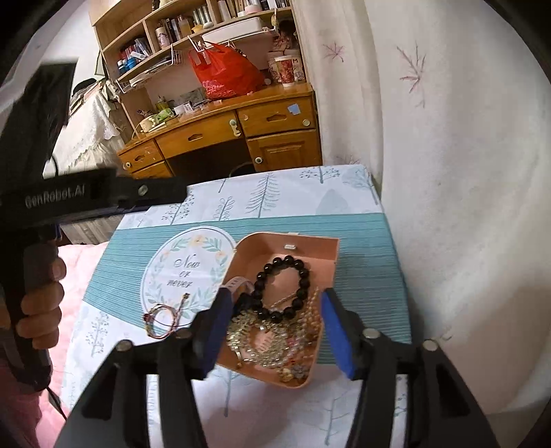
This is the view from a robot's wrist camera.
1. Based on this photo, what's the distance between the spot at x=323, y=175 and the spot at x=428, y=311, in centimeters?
roughly 32.3cm
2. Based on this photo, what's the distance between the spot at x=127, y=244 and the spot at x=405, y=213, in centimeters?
roughly 56.9cm
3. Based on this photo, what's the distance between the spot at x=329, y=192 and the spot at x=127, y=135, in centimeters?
roughly 149.1cm
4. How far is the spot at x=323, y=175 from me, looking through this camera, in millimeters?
roughly 417mm
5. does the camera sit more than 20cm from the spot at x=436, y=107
nope
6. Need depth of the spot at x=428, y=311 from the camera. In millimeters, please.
roughly 189mm
